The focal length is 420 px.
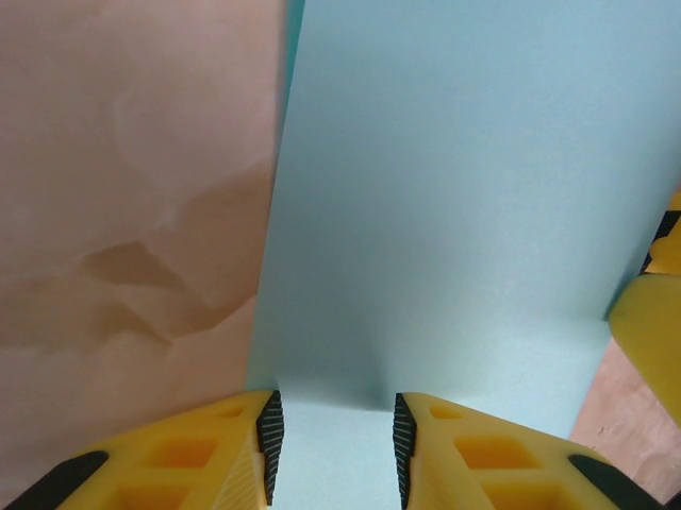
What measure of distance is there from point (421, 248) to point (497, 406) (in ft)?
0.24

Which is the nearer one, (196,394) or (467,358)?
(196,394)

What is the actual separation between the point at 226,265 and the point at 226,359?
20mm

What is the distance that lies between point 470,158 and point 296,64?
0.148 feet

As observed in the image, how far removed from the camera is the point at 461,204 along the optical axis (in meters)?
0.10

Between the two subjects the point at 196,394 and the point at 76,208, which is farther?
the point at 196,394

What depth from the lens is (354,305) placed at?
0.305ft

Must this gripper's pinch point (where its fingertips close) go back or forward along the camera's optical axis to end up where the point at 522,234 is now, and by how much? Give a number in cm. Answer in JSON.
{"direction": "forward", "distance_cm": 1.8}

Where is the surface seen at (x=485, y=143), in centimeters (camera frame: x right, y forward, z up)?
(3.4, 9.5, 2.6)

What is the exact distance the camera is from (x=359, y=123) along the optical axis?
0.08 m

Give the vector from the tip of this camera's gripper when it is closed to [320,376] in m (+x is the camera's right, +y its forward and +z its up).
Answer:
(-0.004, 0.002, 0.007)

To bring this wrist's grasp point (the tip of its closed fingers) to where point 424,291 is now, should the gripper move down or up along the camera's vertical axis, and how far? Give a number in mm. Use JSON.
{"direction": "up", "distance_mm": 26}

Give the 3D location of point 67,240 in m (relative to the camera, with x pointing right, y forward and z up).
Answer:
(-0.040, 0.063, 0.003)

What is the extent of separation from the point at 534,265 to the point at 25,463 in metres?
0.12

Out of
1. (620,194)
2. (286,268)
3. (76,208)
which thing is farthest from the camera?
(620,194)

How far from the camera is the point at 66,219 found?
6.2 cm

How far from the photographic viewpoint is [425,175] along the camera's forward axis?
0.293 ft

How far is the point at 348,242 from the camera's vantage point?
0.285 ft

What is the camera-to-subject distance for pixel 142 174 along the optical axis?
0.212 ft

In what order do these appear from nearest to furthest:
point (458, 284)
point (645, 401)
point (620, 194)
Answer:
point (458, 284)
point (620, 194)
point (645, 401)

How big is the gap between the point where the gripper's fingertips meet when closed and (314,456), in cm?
1.9

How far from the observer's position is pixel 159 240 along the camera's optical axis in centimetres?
6.9

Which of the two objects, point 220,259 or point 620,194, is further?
point 620,194

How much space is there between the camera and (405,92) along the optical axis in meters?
0.08

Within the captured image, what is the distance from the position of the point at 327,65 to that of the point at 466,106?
3.3 centimetres

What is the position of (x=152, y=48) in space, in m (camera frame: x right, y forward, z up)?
(-0.026, 0.060, 0.030)
